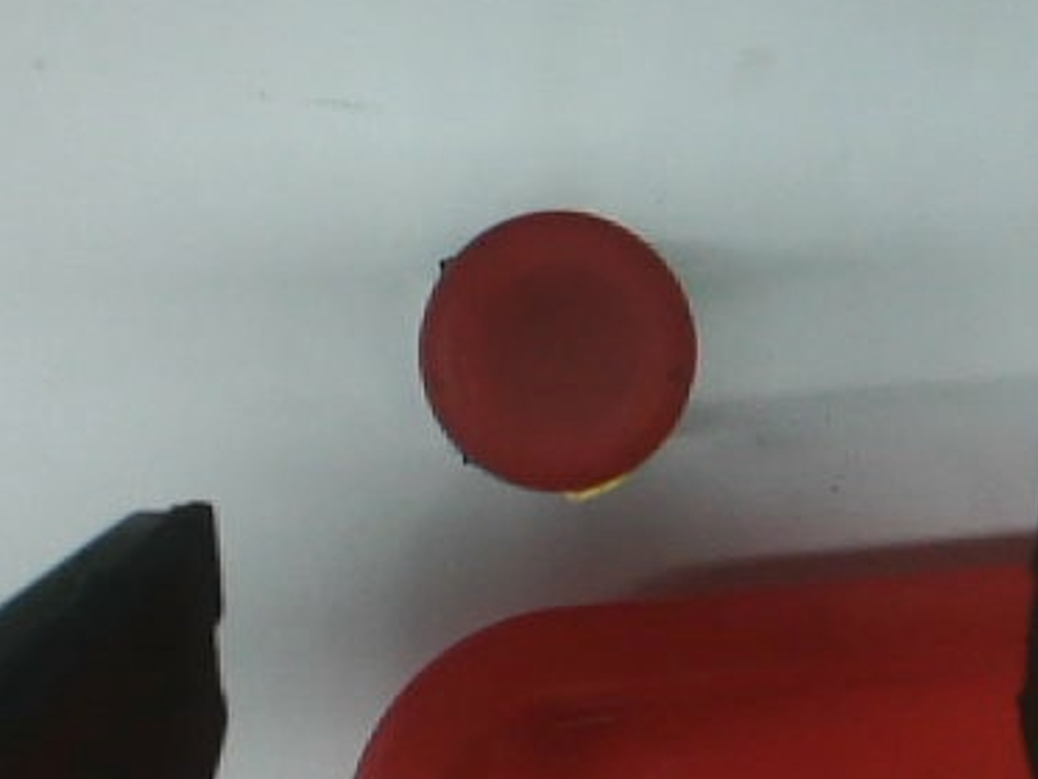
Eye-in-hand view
Please check if the dark red cap's width goes beyond 1.7 centimetres. Answer yes or no. yes
Estimate the camera's range to the dark red cap. Use centimeters. 19.1
